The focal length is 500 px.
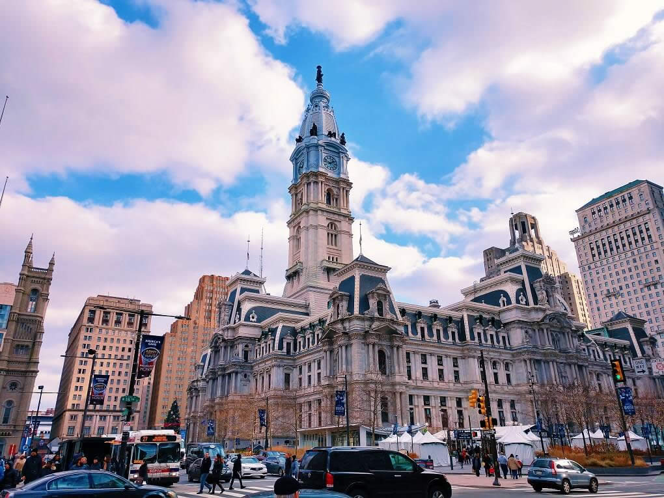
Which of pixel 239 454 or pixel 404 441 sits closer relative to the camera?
pixel 239 454

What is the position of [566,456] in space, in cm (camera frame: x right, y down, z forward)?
(2112, 1869, 4472)

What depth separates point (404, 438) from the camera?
50594mm

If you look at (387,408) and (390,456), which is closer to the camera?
(390,456)

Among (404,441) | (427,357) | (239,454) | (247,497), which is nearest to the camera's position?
(247,497)

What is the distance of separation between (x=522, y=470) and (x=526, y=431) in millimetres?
11576

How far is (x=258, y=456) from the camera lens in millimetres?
51594

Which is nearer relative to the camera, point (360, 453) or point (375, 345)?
point (360, 453)

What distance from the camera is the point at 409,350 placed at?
76875mm

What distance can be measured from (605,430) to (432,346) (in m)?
26.0

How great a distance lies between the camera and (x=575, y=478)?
25.0m

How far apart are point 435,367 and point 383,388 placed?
13.3 m

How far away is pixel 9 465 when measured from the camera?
21.5 meters

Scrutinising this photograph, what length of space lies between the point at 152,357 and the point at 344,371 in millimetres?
47281

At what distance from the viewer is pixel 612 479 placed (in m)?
33.2

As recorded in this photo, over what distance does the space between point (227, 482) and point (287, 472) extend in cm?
1049

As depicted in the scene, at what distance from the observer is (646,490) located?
24156 mm

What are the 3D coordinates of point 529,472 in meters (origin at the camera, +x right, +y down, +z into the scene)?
(10.56, 11.96, 26.55)

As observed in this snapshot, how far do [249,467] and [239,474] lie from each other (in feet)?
33.7

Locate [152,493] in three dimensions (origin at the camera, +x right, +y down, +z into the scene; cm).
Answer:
(-597, 811, 1647)

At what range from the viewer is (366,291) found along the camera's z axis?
76562 millimetres

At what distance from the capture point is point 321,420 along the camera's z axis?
7400 cm

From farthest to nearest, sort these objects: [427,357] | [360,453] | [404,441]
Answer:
[427,357] → [404,441] → [360,453]
